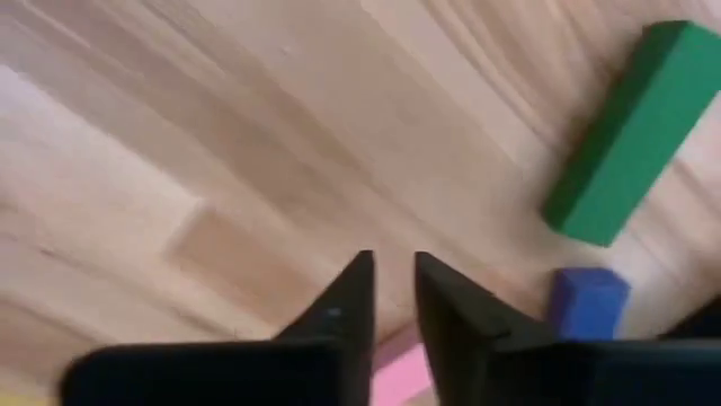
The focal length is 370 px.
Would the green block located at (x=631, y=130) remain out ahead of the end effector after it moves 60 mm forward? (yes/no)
No.
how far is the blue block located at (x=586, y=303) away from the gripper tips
Looks like 9.9 cm.
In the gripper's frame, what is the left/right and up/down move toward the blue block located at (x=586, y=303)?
Aligning the claw with the blue block located at (x=586, y=303) in the tool frame takes 8.3 cm right and 4.0 cm down.
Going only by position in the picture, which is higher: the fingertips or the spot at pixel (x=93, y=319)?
The fingertips are higher in the picture.
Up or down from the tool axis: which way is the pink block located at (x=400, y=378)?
In the gripper's frame, pointing straight at the pink block located at (x=400, y=378) requires the gripper to move down.
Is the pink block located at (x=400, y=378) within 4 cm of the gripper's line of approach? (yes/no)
No.
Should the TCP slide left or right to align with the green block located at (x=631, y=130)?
That's right.
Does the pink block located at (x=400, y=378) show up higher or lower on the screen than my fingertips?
The pink block located at (x=400, y=378) is lower in the camera image.
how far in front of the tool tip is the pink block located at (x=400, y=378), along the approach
4.1 cm along the approach axis.
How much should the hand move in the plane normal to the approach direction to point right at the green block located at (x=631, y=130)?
It's 8.0 cm right and 3.5 cm up in the gripper's frame.
